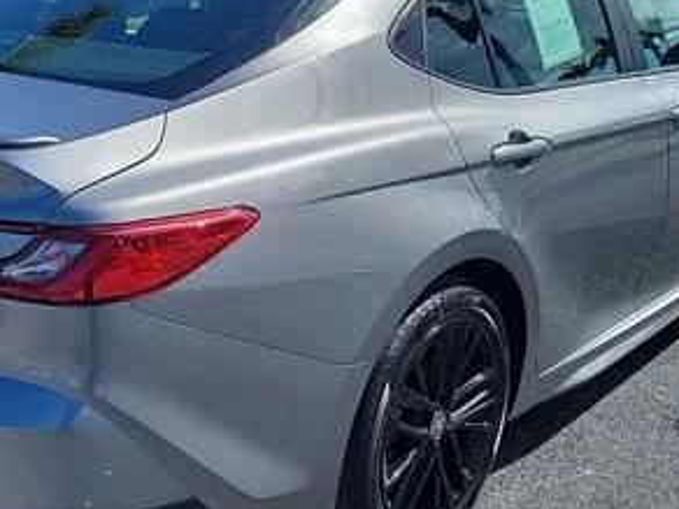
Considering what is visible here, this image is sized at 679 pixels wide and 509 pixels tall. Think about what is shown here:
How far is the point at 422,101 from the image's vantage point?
2.84 metres

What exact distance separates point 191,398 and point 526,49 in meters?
1.54

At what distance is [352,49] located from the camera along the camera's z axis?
2.72 m

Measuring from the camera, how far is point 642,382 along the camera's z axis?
4.31 metres

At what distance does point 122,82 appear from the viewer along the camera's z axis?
2.57 m

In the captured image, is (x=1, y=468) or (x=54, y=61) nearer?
(x=1, y=468)

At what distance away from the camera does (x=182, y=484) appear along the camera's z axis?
230 centimetres

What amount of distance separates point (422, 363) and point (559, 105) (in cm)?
88

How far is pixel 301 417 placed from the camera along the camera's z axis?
2.48 metres

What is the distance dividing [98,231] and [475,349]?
1.24 m

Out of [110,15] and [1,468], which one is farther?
[110,15]

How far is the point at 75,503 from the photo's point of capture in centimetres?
217

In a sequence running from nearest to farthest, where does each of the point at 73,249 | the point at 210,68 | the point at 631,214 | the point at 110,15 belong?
the point at 73,249 < the point at 210,68 < the point at 110,15 < the point at 631,214

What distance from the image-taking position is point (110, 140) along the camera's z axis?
2255 mm

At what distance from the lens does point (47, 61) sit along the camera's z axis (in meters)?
2.76

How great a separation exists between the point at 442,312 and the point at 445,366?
17 centimetres

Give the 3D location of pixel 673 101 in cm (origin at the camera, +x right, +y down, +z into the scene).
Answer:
(102, -47, 383)

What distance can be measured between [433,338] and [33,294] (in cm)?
106

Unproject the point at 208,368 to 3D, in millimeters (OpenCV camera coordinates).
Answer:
(-250, 216, 2281)

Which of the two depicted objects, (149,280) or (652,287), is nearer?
(149,280)

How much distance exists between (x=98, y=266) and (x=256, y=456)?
56cm

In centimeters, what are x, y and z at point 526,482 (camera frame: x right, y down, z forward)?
(53, 66, 354)

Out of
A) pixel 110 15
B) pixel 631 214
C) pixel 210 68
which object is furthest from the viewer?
pixel 631 214
